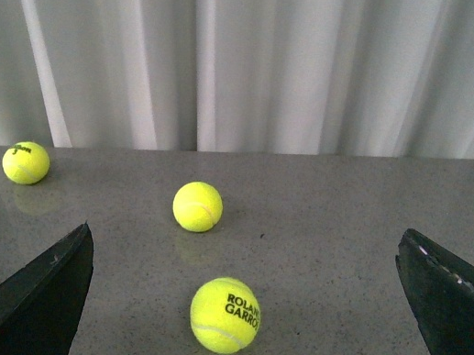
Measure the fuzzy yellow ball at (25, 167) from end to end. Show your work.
Physical size: about 6.6 cm
Edges: (25, 142), (25, 183)
Apparent size = 183 - 142 = 41 px
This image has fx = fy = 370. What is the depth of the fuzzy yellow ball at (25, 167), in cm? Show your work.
Depth = focal length * physical size / apparent size = 370 * 6.6 / 41 = 59.6 cm
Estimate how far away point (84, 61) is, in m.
0.634
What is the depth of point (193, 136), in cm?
72.2
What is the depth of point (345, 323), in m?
0.382
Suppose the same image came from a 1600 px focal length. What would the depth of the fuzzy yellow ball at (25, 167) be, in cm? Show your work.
Depth = focal length * physical size / apparent size = 1600 * 6.6 / 41 = 257.6 cm
